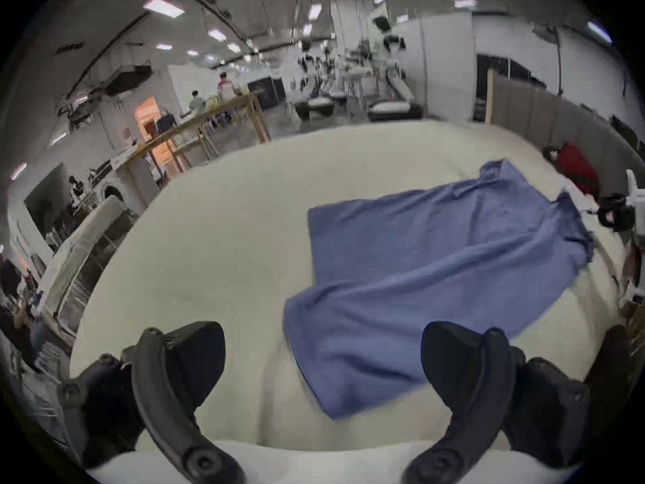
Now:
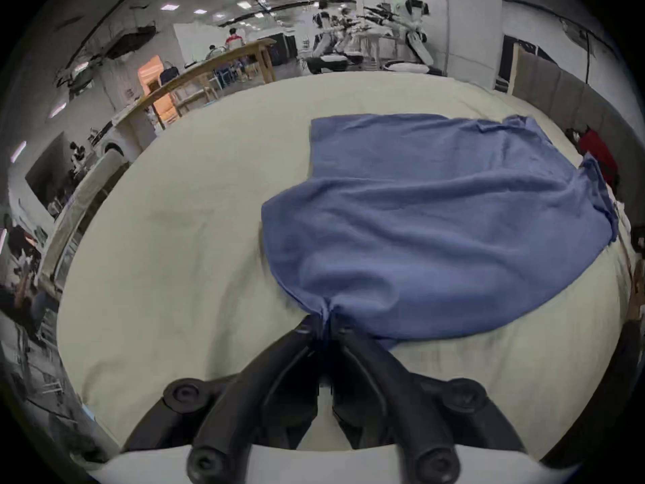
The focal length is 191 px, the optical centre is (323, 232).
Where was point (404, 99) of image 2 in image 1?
[387, 169]
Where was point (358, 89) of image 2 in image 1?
[345, 158]
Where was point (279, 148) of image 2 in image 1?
[283, 240]
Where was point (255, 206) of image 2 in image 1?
[272, 302]
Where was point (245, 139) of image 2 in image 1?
[250, 224]
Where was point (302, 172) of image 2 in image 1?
[307, 269]
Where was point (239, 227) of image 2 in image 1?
[263, 320]
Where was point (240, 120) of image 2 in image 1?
[241, 196]
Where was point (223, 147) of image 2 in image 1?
[231, 230]
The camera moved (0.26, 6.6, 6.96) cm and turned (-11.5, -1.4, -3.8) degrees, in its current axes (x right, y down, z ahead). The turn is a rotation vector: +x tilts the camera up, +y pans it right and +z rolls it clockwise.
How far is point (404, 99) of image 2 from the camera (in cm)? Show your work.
In image 1: (387, 169)
Lens distortion: too large to triangulate
Depth ≈ 34.5 cm
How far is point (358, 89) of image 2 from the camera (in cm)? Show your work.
In image 1: (345, 158)
Lens distortion: too large to triangulate
Depth ≈ 41.9 cm
